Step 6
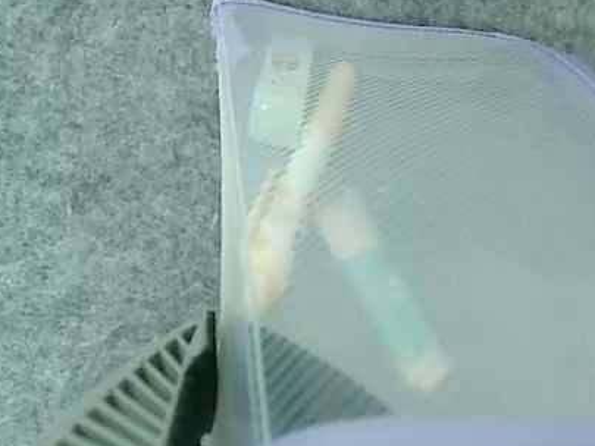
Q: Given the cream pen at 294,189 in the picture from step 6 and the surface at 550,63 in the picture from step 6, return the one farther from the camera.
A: surface at 550,63 in the picture from step 6
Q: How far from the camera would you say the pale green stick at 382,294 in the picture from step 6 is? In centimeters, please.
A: 17.9
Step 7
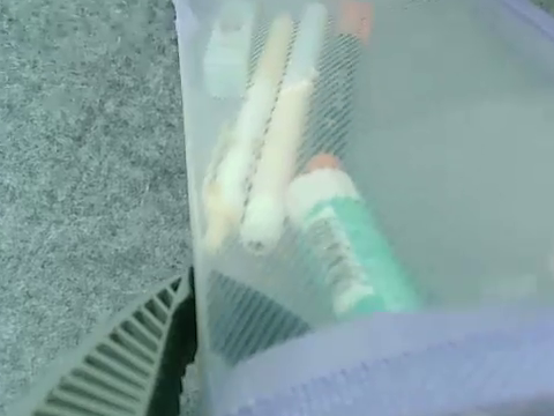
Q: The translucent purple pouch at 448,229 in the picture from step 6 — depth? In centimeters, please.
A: 18.9
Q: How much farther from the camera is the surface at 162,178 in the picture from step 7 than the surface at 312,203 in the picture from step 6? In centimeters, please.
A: 5.9
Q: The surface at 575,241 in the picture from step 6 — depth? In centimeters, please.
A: 19.5
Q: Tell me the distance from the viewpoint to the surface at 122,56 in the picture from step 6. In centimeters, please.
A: 23.9
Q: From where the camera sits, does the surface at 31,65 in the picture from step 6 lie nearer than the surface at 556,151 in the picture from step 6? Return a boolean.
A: False
